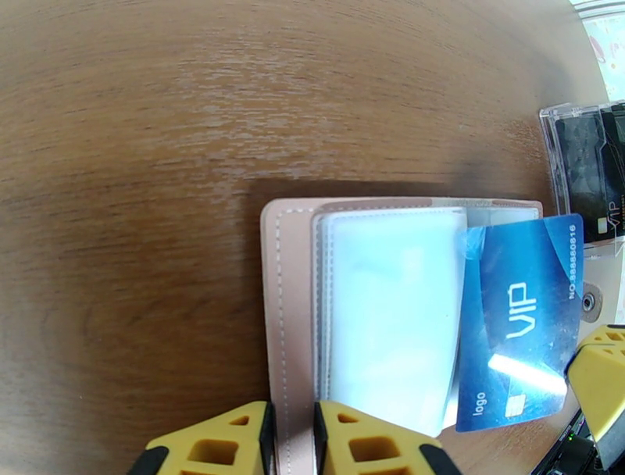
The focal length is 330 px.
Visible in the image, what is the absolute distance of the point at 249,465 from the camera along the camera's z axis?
0.176 feet

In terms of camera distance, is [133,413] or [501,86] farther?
[501,86]

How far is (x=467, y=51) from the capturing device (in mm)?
112

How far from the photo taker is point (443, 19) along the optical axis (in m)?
0.105

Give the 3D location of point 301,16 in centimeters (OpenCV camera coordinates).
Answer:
(0.1, -7.0, 8.2)

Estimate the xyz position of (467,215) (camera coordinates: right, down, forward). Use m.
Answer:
(0.055, -0.010, 0.097)

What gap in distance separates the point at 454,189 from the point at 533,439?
0.266m

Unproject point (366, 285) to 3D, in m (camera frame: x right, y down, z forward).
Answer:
(0.018, 0.010, 0.087)

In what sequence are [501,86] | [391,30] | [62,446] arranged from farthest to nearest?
[501,86]
[391,30]
[62,446]

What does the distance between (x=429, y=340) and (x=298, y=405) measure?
4.5 cm

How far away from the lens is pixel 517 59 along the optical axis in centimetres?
13.1

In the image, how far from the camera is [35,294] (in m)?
0.061

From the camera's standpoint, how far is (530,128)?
0.135 m

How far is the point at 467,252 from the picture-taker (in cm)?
9.5

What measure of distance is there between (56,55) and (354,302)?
0.107m

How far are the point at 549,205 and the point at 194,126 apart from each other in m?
0.188

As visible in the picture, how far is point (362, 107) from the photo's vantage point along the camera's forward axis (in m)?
0.092

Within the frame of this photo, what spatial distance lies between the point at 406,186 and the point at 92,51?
102 millimetres

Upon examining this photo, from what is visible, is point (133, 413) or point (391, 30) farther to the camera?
point (391, 30)

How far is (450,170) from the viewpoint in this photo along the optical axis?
0.356 ft

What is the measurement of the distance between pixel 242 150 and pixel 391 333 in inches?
2.56

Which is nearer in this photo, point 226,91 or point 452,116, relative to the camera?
point 226,91

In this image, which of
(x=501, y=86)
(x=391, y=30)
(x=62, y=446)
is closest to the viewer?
(x=62, y=446)
